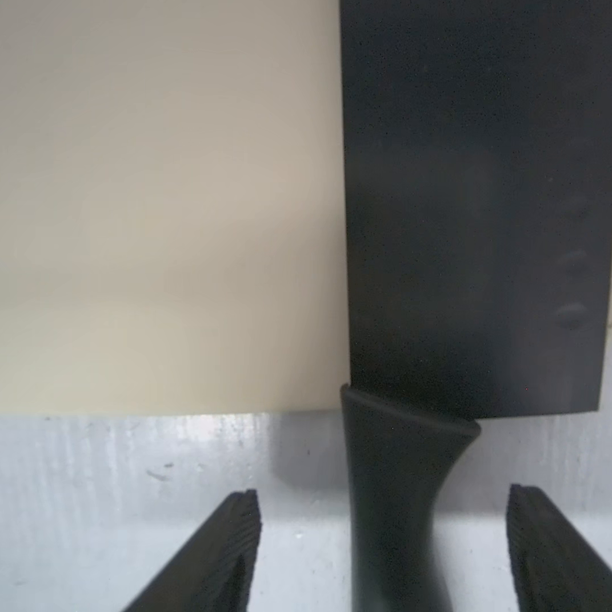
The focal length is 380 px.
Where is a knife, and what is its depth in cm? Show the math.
Location: (480, 164)
Edges: (347, 269), (610, 269)
Size in pixels = 610 - 347 = 263 px
Real size ≈ 6.5 cm
Depth = focal length · real size / size in pixels = 380 · 6.5 / 263 = 9.4 cm
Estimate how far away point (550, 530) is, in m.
0.071
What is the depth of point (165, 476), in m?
0.105
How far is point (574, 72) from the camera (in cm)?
8.9
